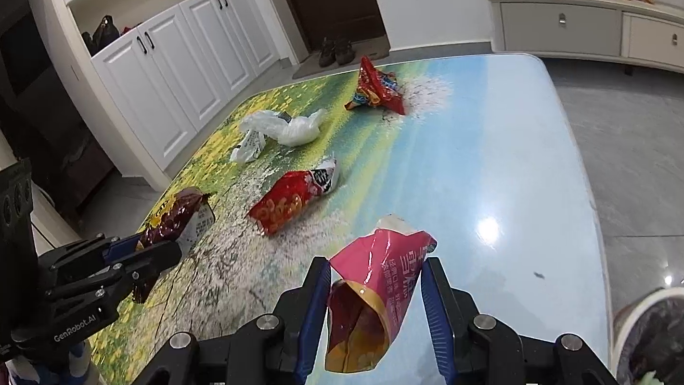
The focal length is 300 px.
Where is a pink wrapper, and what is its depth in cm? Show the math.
Position in the image: (388, 261)
Opposite edges: (336, 283), (405, 313)
Apparent size = √((405 − 336)² + (313 − 283)²) = 75 px
Actual size ≈ 2.9 cm
Distance from the camera = focal length × actual size / apparent size = 300 × 2.9 / 75 = 11.6 cm
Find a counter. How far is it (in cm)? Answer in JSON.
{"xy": [489, 160], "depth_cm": 25.3}
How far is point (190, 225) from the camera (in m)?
0.167
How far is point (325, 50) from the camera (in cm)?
196.9
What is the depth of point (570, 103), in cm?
97.7
